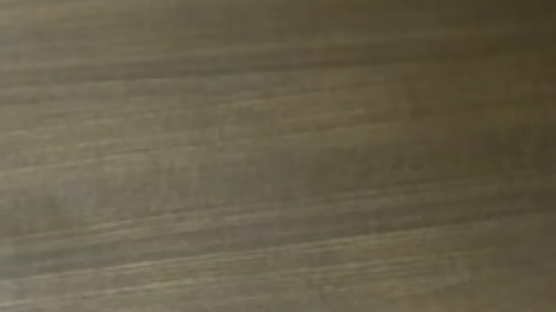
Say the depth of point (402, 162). 42.8 cm from the camera.
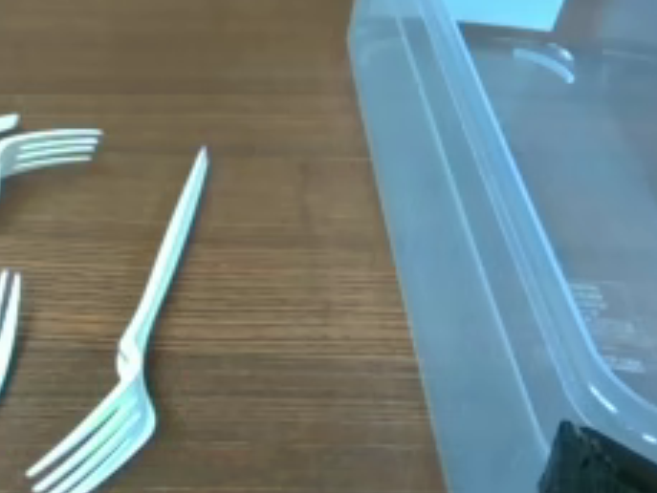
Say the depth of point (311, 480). 28.3 cm from the camera.
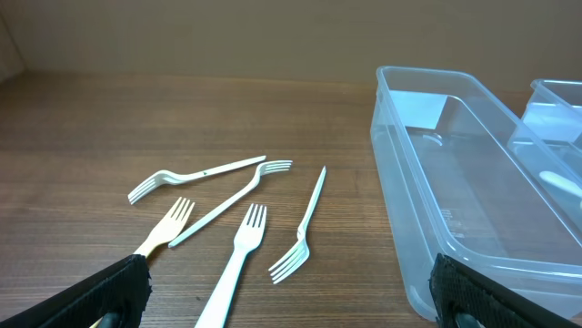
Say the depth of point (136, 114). 47.2 cm from the camera.
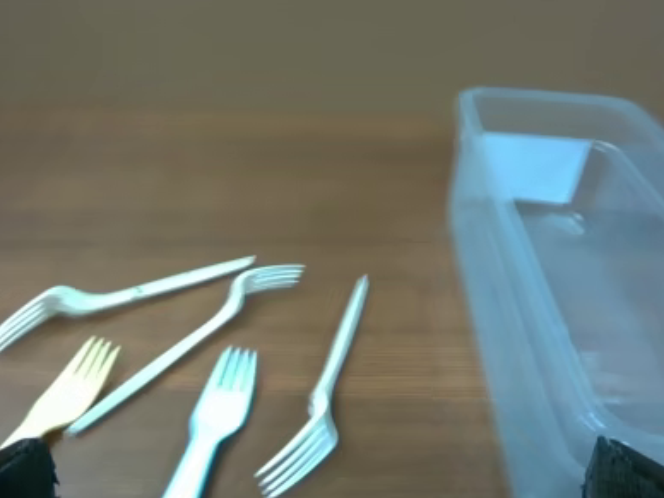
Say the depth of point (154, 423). 27.9 cm from the camera.
